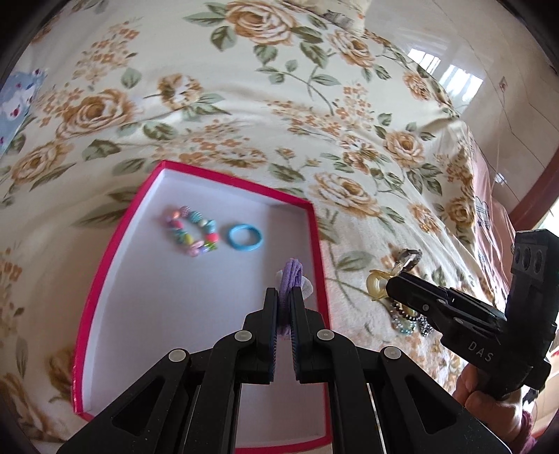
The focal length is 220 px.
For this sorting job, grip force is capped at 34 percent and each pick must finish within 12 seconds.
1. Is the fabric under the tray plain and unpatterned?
No, it's floral.
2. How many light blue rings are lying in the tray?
There is one light blue ring in the tray.
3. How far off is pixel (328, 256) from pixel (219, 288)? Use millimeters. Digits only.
154
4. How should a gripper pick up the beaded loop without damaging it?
Grip it gently and lift slowly so the string doesn't snap.
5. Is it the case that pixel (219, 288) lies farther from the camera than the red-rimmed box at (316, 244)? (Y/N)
N.
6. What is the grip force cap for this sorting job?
34 percent
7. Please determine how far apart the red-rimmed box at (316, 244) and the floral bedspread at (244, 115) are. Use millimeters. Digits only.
343
